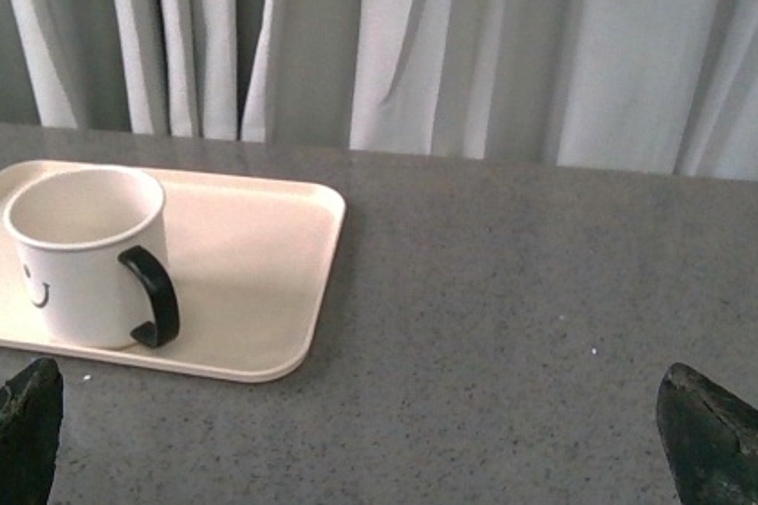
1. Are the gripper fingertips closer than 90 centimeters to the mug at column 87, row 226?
Yes
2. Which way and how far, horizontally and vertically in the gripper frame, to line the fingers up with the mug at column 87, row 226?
Left: 15.3 centimeters, then down: 17.5 centimeters
